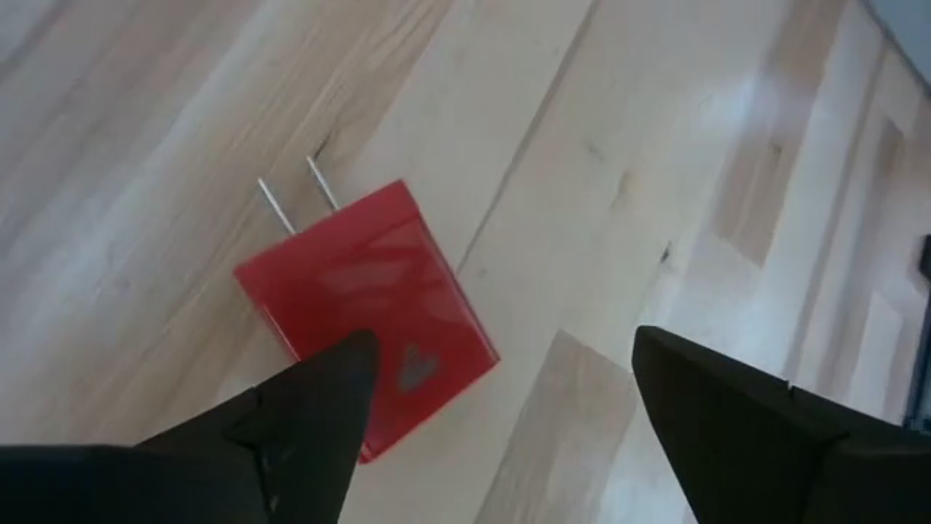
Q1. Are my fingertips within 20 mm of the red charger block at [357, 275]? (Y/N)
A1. N

